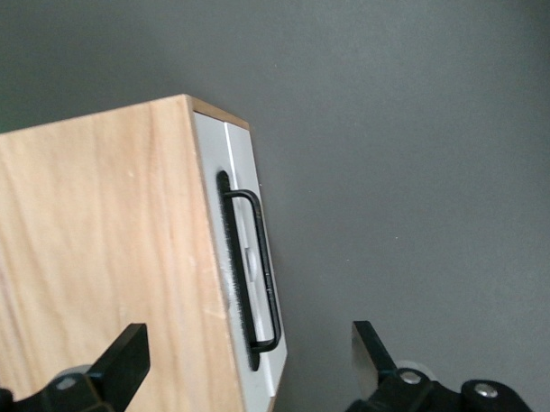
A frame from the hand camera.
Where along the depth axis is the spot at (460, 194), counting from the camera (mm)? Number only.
451

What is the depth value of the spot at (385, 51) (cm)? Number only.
44.8

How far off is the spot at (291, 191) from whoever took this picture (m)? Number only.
0.490

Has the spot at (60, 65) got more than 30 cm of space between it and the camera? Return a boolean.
true

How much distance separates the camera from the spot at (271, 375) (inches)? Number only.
15.9

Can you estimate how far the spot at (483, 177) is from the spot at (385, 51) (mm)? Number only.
203

